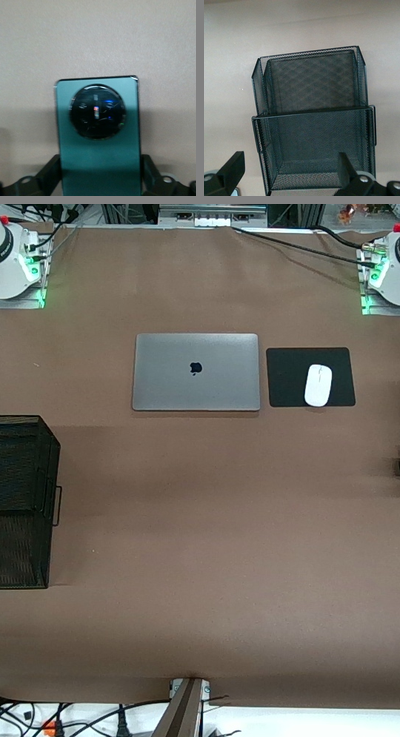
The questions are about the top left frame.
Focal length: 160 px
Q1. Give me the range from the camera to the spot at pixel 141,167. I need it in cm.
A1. about 13.1 cm

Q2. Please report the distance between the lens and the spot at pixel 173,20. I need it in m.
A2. about 0.135 m

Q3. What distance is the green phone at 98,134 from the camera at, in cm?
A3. about 12.8 cm

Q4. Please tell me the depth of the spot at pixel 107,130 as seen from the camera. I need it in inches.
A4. about 5.0 in

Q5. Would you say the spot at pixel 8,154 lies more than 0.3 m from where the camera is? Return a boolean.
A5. false

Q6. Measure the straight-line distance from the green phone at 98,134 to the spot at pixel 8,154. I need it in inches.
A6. about 3.6 in

